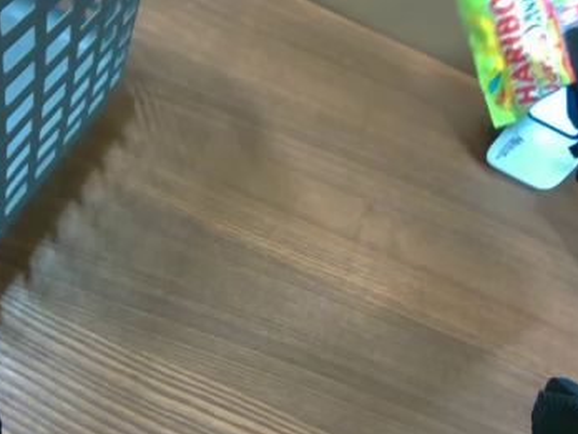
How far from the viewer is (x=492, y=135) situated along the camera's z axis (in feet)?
2.138

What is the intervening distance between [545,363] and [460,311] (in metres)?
0.088

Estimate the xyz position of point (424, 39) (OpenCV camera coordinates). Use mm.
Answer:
(171, -226, 692)

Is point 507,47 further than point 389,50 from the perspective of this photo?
No

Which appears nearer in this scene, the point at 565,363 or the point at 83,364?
the point at 83,364

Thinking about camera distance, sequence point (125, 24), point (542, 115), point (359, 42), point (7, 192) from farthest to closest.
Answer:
point (359, 42)
point (542, 115)
point (125, 24)
point (7, 192)

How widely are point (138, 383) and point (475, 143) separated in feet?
1.509

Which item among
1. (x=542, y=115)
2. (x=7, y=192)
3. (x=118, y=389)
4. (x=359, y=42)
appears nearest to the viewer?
(x=7, y=192)

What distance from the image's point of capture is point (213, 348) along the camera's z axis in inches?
15.67

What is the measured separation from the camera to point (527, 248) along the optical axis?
1.846 feet

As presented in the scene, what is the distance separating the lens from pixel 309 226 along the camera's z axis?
48.9cm

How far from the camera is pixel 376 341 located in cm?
44.6

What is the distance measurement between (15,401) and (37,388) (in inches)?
0.57

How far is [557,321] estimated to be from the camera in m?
0.520

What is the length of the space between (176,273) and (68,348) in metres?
0.097

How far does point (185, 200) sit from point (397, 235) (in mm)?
202

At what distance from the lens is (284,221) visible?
484 mm

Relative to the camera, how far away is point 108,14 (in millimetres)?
348

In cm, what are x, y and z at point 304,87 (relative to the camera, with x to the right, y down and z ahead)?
(1.7, -14.2, 59.5)

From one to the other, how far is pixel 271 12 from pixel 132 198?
330 millimetres

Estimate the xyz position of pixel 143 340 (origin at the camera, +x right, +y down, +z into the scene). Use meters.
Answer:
(-0.105, 0.089, 0.385)

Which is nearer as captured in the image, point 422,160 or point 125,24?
point 125,24

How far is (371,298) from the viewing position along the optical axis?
467 mm
